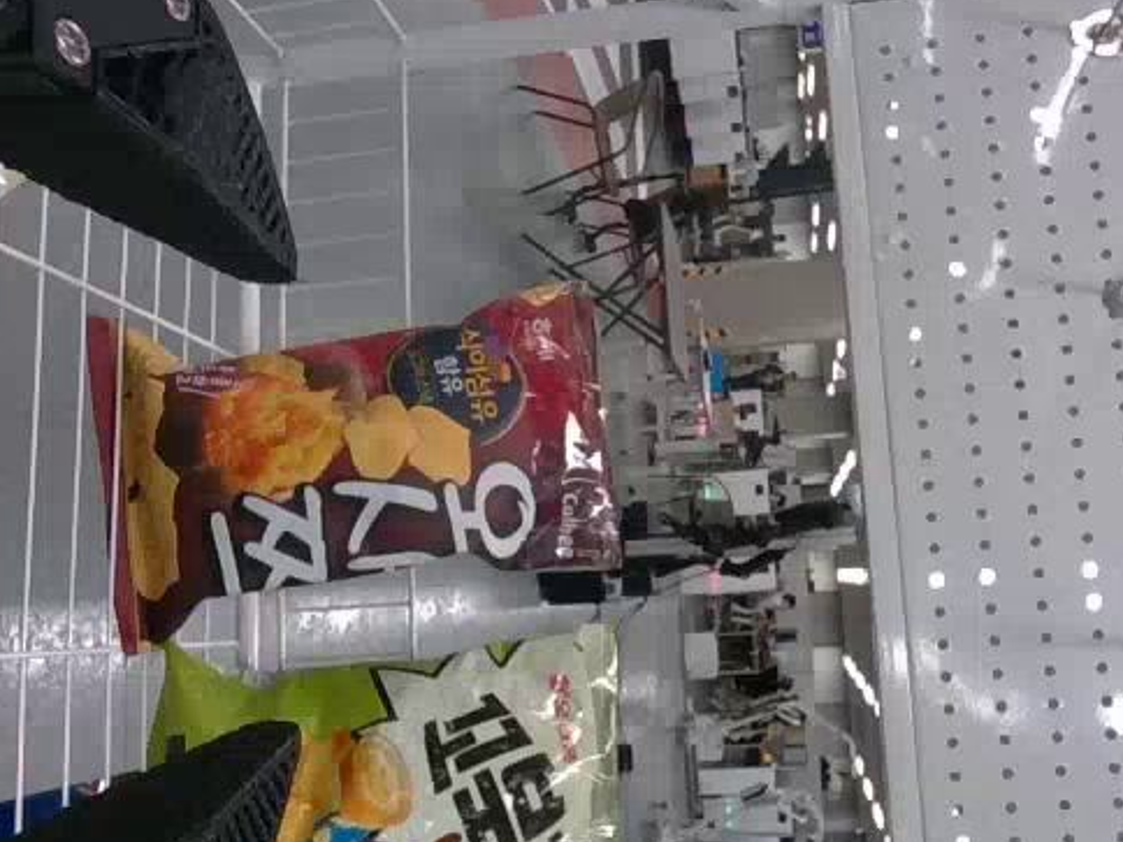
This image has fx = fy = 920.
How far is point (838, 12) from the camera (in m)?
0.50
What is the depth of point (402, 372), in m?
0.44
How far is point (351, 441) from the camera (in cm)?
42.2
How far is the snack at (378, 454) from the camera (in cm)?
43.3
